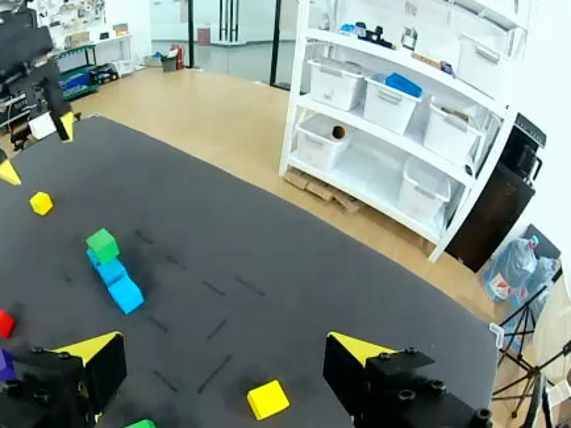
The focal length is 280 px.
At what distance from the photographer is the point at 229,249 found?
39.3 cm

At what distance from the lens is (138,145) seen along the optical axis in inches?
22.75

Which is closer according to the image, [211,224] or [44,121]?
[211,224]

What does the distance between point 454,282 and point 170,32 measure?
4681 mm

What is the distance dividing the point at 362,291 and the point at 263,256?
0.152 meters

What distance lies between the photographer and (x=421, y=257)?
58.97 inches

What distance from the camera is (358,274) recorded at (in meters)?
0.399

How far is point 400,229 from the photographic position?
1.641 meters

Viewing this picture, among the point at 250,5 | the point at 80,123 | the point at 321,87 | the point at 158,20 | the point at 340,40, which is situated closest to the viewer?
the point at 80,123

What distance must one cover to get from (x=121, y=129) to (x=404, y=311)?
761 mm

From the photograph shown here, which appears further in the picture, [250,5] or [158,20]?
[158,20]

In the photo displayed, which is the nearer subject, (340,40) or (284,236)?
(284,236)

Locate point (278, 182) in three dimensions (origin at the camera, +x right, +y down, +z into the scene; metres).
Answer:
(-0.044, -0.204, 1.798)

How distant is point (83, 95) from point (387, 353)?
436.6 cm

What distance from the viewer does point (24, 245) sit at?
313mm

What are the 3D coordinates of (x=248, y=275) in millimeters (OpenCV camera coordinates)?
(-49, 83, 365)

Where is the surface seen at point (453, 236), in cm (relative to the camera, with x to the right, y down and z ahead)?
(104.4, 10.8, 148.9)

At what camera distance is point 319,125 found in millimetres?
1688

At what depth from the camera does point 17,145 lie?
6.124ft

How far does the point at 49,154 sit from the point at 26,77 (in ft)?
1.621

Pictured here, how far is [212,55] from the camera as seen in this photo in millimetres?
3495

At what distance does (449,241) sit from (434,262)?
175 mm

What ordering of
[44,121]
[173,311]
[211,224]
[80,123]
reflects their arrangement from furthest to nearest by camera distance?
[44,121], [80,123], [211,224], [173,311]
